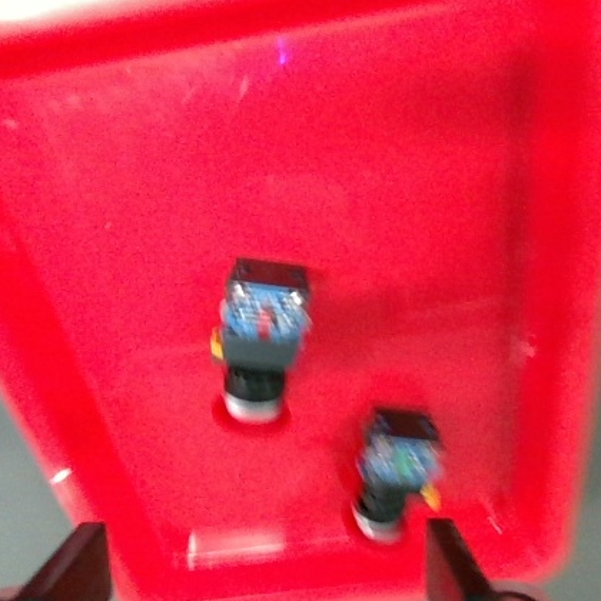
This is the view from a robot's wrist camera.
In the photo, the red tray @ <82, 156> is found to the left of the gripper.
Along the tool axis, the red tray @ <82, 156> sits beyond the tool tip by 0.067 meters.
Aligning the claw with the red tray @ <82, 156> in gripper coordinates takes 0.079 meters left and 0.133 meters up.
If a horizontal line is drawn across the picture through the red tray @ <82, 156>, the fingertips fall below it.
